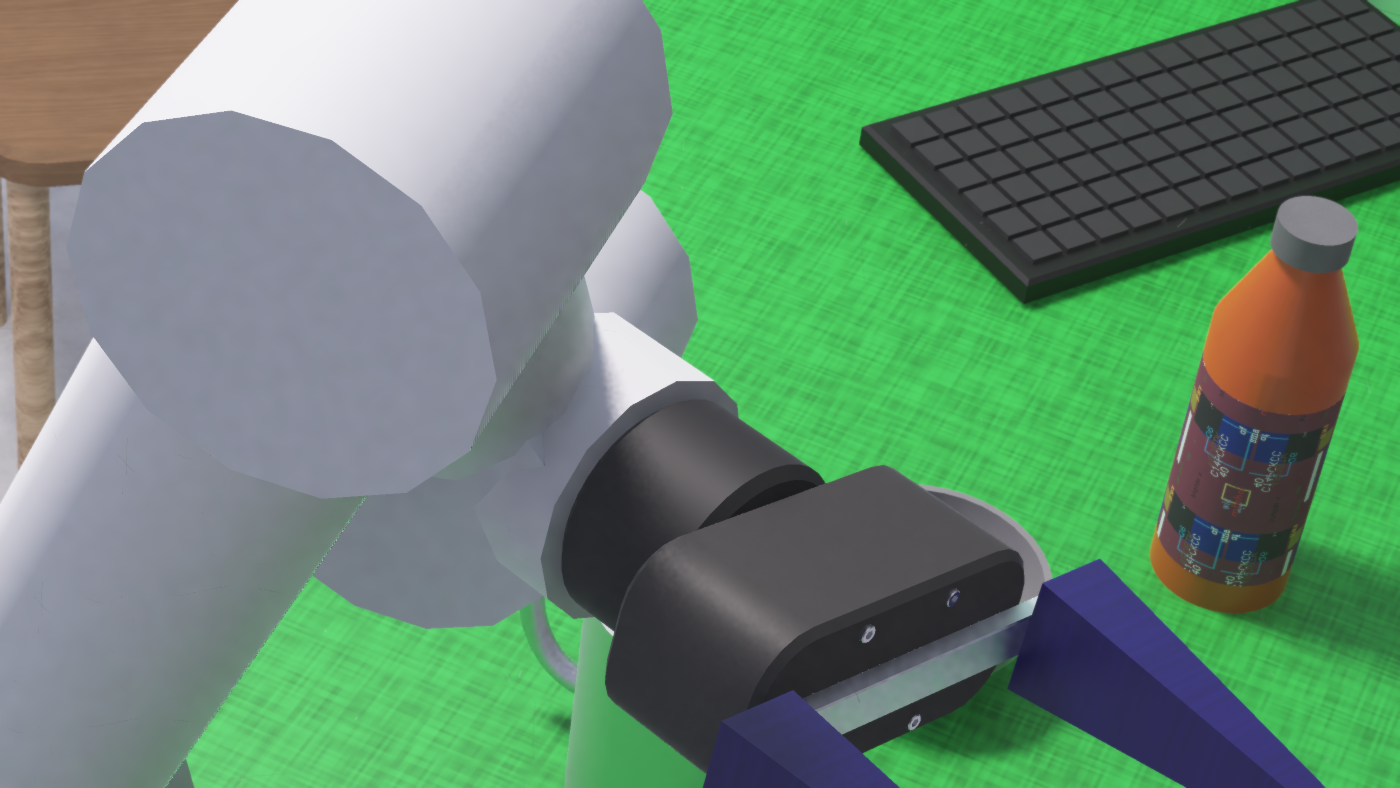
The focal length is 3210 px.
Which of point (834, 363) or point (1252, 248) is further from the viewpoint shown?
point (1252, 248)

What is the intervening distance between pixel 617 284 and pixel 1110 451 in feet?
1.644

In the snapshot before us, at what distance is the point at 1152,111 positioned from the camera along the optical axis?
4.964 feet

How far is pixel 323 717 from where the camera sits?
3.883 ft

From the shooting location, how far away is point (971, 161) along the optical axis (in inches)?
57.95

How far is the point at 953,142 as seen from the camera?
1477 mm

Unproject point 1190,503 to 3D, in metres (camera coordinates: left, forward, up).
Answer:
(-0.192, 1.256, -0.043)

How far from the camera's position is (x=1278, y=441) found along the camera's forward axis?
1.220m

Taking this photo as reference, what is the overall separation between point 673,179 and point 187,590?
727 mm

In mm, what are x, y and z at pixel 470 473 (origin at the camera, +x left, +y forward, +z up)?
(61, 850, -21)

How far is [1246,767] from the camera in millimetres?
811

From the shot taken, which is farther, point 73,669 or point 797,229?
point 797,229

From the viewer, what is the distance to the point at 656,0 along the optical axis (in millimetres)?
1571

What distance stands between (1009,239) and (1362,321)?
0.163 meters

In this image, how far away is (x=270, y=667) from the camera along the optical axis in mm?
1200

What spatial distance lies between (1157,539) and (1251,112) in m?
0.312

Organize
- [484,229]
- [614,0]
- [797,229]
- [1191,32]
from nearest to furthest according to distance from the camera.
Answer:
[484,229] < [614,0] < [797,229] < [1191,32]
